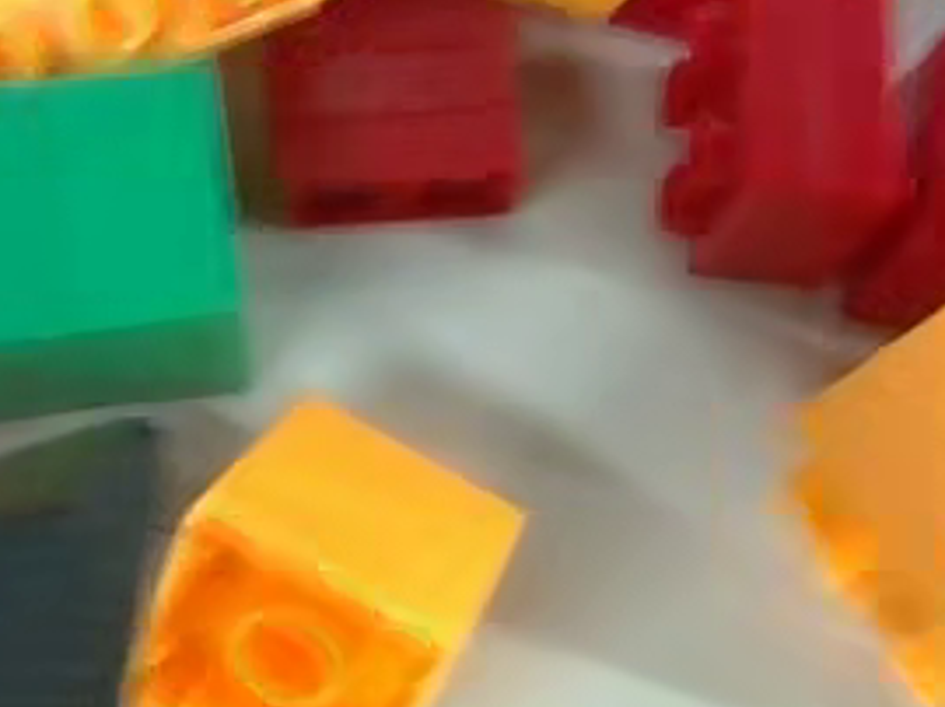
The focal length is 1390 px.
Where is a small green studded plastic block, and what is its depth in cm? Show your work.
Pixel: (57, 239)
Edges: (21, 82), (61, 412)
Span in pixels = sqrt((61 - 21)^2 + (412 - 82)^2) = 332 px
Actual span ≈ 3.6 cm
Depth = focal length * actual span / span in pixels = 1390 * 3.6 / 332 = 15.1 cm
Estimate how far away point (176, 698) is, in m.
0.138
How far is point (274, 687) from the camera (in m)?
0.139
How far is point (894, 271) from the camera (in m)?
0.165
